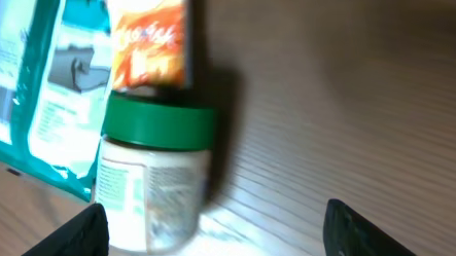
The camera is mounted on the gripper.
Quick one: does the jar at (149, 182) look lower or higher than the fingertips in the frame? higher
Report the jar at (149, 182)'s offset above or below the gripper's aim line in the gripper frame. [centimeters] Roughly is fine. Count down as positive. 4
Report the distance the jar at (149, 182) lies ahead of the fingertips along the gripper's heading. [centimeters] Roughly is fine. 7
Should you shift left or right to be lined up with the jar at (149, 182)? left
